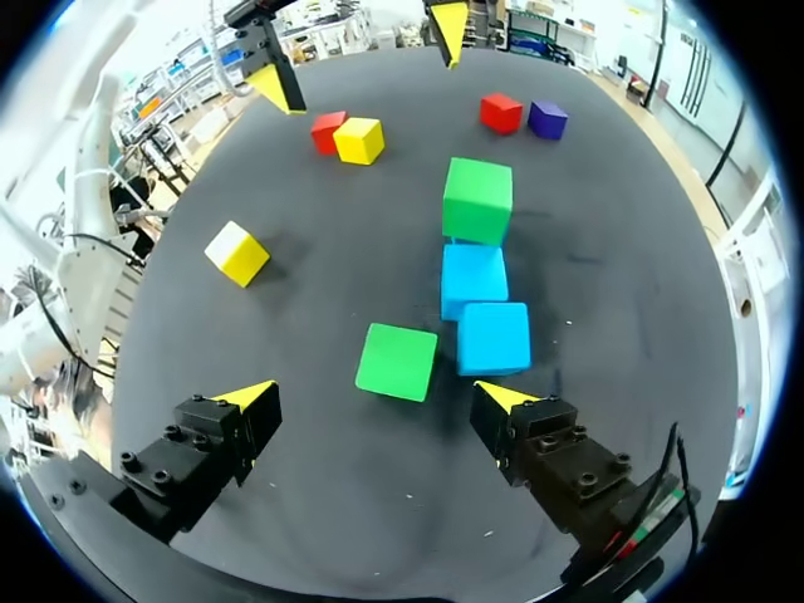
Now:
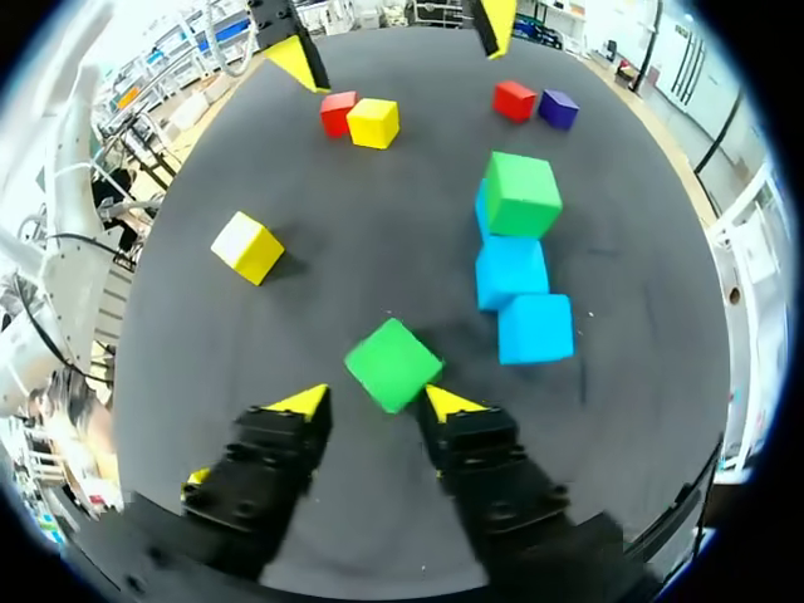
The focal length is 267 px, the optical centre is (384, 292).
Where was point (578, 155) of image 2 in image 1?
[566, 164]
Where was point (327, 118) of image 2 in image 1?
[317, 137]
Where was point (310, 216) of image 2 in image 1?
[296, 228]
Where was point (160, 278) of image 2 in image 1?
[165, 280]
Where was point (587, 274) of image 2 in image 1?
[566, 283]
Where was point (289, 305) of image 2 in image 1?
[270, 308]
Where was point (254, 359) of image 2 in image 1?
[236, 355]
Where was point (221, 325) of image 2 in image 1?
[212, 324]
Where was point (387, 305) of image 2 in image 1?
[357, 312]
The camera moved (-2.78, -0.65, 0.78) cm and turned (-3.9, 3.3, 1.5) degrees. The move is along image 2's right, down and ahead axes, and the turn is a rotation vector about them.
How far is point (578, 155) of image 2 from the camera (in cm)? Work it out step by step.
In image 1: (566, 164)
Lens distortion: too large to triangulate
Depth by eye ≈ 17.6 cm
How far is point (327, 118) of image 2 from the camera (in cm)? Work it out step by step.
In image 1: (317, 137)
Lens distortion: too large to triangulate
Depth by eye ≈ 18.3 cm
